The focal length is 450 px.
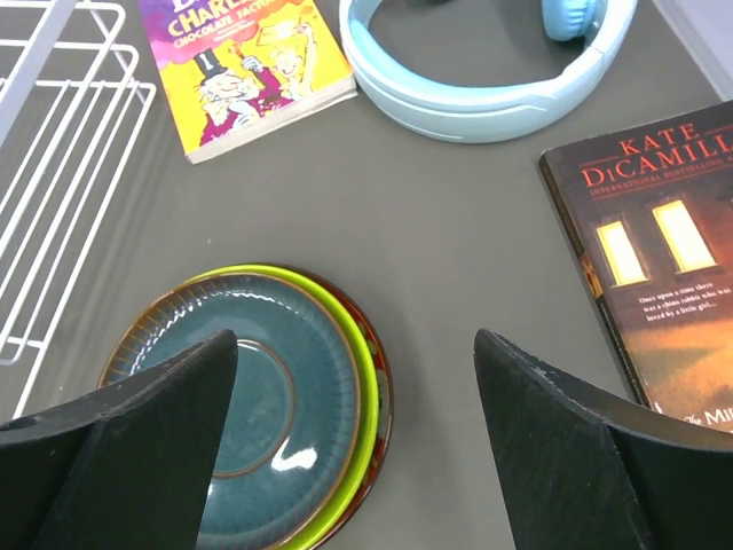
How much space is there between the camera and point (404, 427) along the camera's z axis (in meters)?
0.239

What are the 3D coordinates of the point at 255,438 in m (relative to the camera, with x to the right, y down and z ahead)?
(-0.054, 0.078, 0.219)

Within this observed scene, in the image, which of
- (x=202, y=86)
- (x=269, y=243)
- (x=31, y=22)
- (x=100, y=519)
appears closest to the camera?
(x=100, y=519)

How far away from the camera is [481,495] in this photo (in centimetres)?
22.3

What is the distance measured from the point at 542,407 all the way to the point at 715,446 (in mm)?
37

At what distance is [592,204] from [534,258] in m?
0.045

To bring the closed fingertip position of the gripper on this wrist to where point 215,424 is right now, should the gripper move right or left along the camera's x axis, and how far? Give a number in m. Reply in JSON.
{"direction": "left", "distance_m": 0.039}

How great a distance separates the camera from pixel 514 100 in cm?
26.0

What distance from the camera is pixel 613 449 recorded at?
0.069 m

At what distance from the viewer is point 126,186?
1.039ft

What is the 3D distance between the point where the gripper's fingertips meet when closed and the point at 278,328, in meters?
0.094

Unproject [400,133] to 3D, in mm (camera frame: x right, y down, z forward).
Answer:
(23, -99, 306)

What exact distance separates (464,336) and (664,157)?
0.518 feet

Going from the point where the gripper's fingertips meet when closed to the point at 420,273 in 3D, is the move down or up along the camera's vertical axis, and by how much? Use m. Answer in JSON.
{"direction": "up", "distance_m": 0.023}

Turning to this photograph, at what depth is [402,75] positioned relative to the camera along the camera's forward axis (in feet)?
0.920

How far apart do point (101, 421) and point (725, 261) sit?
0.285 metres

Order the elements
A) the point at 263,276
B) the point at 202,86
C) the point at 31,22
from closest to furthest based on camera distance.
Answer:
the point at 263,276 < the point at 202,86 < the point at 31,22

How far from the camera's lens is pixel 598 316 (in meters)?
0.247

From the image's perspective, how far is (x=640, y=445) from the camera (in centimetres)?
6.3

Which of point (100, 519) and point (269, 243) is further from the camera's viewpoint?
point (269, 243)

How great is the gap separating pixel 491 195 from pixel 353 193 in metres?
0.088

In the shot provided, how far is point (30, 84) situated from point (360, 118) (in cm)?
18.8

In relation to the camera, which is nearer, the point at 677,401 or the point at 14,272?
the point at 677,401

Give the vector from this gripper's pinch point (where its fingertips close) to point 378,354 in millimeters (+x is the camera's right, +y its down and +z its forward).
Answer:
(10, 19, 82)

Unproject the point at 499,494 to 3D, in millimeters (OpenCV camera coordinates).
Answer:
(67, 107, 222)

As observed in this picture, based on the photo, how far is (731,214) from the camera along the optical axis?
9.50 inches

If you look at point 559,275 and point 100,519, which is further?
point 559,275
